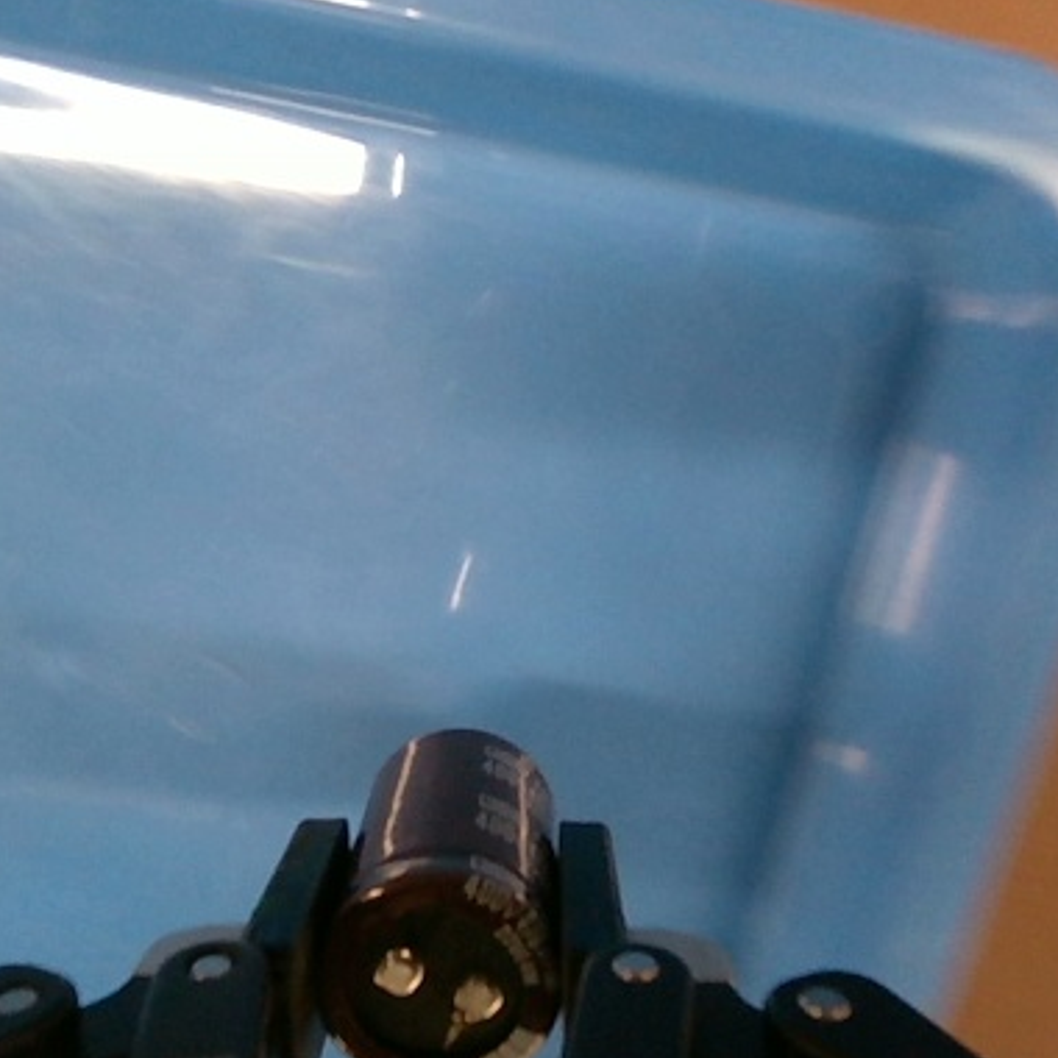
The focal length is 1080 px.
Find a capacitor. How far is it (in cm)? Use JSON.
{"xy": [449, 900], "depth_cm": 12.5}
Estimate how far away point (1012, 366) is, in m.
0.172
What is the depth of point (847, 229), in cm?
18.0
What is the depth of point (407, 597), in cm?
19.9
